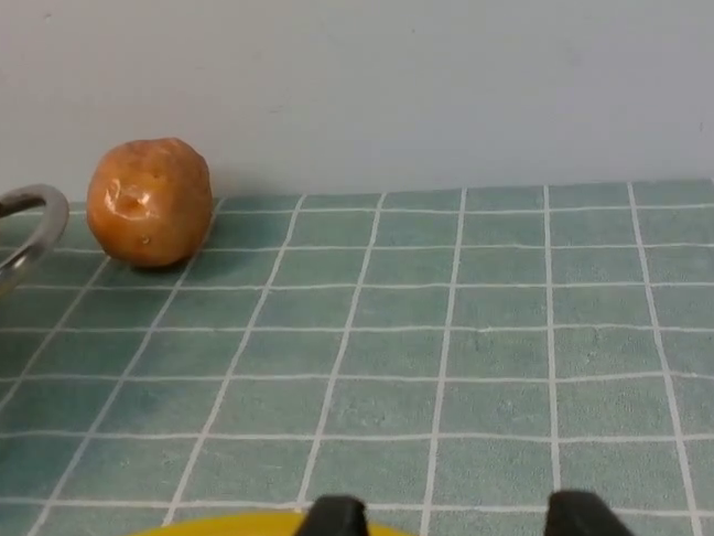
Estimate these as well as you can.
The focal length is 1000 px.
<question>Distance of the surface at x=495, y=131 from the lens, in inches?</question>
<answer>20.8 inches</answer>
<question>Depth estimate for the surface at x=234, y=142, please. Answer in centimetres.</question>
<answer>55.7 centimetres</answer>
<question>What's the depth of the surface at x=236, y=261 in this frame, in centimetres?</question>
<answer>51.7 centimetres</answer>
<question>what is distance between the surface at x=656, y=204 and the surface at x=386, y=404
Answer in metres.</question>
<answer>0.207 metres</answer>
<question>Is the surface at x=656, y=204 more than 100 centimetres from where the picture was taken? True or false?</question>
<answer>False</answer>
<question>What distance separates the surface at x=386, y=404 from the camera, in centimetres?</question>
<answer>39.2 centimetres</answer>
